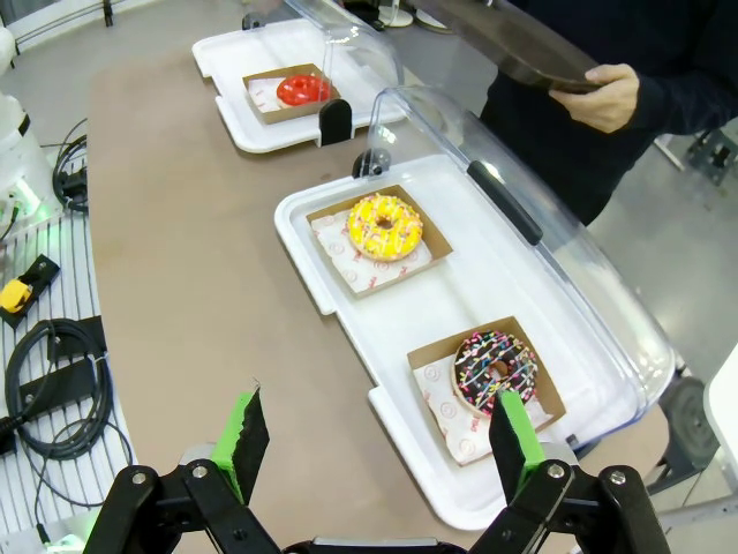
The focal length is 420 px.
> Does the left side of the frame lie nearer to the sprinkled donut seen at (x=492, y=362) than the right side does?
No
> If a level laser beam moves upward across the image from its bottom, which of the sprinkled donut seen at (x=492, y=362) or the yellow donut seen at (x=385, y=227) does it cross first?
The sprinkled donut
